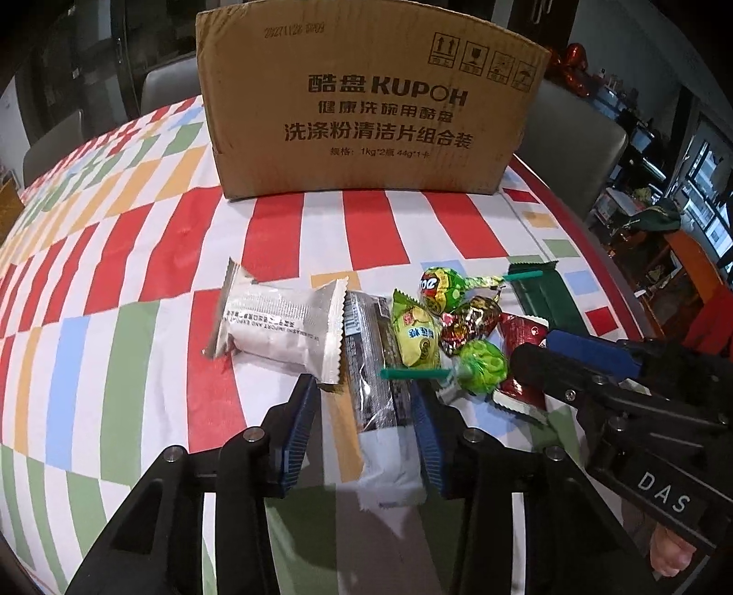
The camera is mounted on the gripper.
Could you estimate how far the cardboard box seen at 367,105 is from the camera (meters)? 0.141 m
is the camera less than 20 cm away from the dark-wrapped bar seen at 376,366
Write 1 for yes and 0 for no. 1
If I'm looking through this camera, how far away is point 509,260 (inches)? 7.2 in
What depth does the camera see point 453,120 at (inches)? 6.1 in
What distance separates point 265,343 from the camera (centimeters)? 11.5 cm
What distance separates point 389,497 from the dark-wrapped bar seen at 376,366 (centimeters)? 5.6 cm
